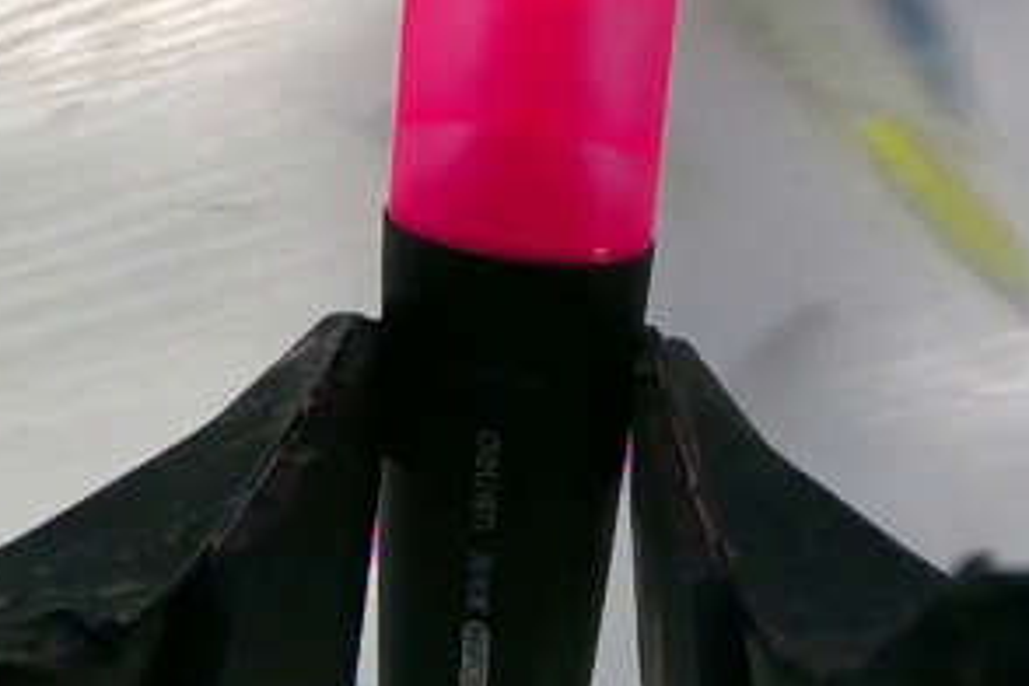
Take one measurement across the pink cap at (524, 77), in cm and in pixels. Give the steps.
True span ≈ 2.6 cm
Edges: (401, 69), (670, 88)
Apparent span = √((670 − 401)² + (88 − 69)²) = 270 px
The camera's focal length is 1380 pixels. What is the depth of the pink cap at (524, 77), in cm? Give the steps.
Depth = focal length × true span ÷ apparent span = 1380 × 2.6 ÷ 270 = 13.3 cm
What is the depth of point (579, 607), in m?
0.14
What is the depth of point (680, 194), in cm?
24.4
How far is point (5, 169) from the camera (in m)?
0.23
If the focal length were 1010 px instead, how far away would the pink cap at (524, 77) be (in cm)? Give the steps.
Depth = focal length × true span ÷ apparent span = 1010 × 2.6 ÷ 270 = 9.7 cm
